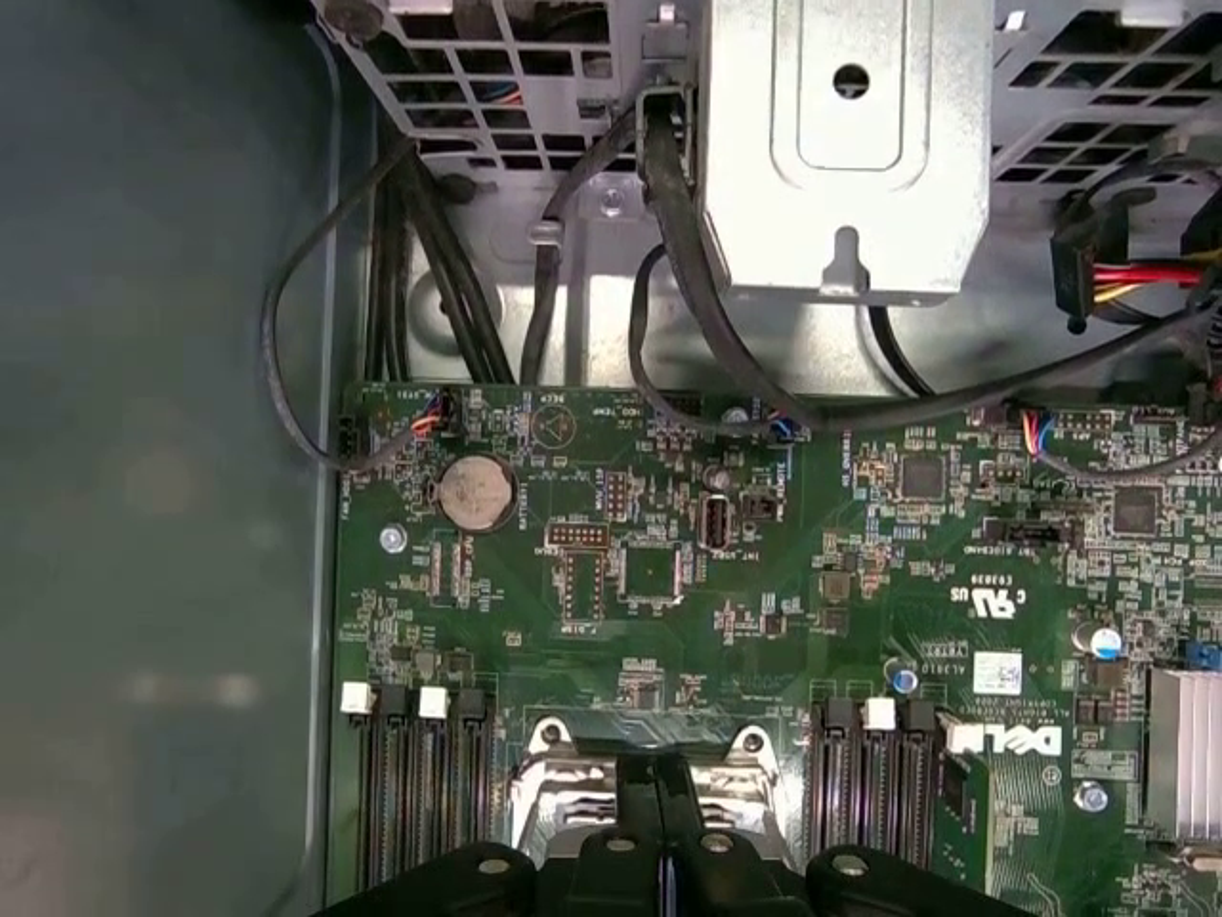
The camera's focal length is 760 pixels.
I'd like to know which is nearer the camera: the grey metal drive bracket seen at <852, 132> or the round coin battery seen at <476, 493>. The grey metal drive bracket is nearer the lens.
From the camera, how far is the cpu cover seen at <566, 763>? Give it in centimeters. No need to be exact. Its depth is about 20 cm.
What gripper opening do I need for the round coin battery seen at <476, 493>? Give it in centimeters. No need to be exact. I'd estimate 2 cm.
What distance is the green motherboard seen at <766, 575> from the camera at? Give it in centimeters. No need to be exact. The camera is 21 cm from the green motherboard seen at <766, 575>.
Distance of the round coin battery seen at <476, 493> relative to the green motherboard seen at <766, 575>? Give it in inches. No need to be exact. They're about 3 in apart.
